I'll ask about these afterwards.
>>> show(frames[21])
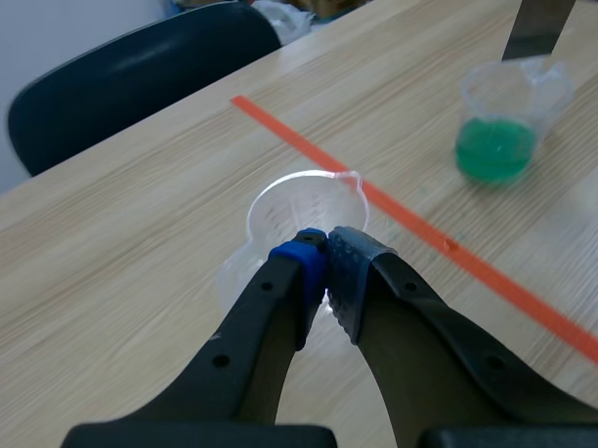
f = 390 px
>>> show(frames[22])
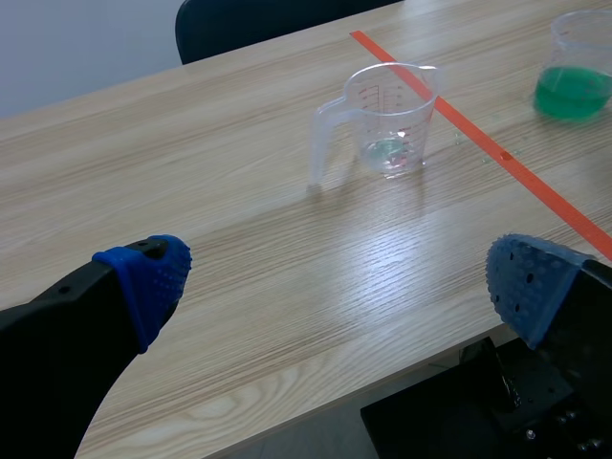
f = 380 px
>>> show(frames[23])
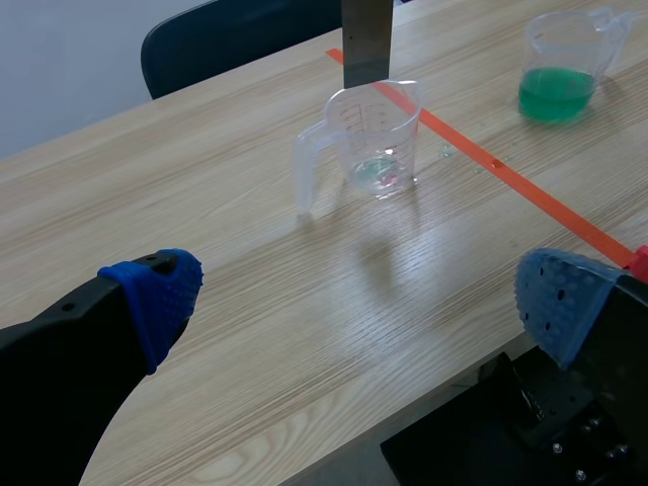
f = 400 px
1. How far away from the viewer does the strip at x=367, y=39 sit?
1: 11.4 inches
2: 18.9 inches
1
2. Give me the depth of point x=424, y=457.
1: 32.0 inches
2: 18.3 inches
2
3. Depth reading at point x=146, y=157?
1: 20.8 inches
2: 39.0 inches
1
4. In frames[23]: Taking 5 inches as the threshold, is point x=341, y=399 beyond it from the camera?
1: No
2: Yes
2
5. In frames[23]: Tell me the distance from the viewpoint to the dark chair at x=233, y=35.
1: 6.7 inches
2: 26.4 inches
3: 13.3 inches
2
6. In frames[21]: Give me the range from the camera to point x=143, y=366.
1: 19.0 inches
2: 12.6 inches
2
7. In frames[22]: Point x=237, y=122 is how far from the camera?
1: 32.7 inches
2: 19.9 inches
2
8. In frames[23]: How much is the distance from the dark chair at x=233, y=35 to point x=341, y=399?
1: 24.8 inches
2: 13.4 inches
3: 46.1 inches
1
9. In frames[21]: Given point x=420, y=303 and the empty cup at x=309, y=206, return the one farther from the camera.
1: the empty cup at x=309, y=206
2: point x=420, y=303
1
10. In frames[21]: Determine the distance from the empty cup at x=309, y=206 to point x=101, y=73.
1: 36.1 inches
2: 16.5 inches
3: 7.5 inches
2
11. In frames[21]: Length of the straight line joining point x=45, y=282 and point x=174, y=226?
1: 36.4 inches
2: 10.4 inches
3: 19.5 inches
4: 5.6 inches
4
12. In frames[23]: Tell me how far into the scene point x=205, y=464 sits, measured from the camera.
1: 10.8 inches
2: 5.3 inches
1
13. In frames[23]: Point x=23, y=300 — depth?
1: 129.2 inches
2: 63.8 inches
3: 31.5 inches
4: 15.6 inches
4
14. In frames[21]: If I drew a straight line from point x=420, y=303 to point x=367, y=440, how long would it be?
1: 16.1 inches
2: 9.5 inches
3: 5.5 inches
2
